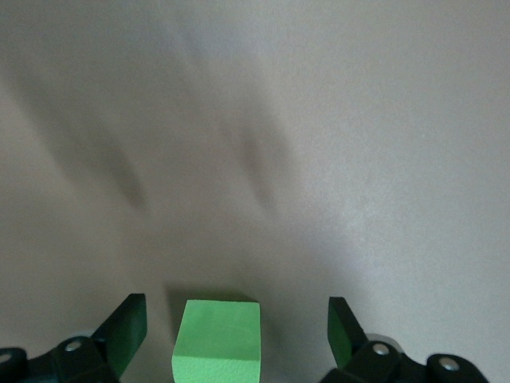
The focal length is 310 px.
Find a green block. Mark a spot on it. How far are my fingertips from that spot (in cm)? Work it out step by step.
Where the fingertips would meet: at (238, 311), depth ≈ 16.4 cm
Green block: at (218, 343), depth ≈ 20.3 cm
Forward = object depth - fingertip depth = 20.3 - 16.4 = 3.9 cm
Right of the fingertips ≈ -1.5 cm
Down from the fingertips ≈ 3.6 cm
Total distance = √(forward² + right² + down²) = √(3.9² + (-1.5)² + 3.6²) = 5.5 cm
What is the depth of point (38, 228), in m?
0.234
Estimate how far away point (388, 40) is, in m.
0.190
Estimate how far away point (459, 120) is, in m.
0.204
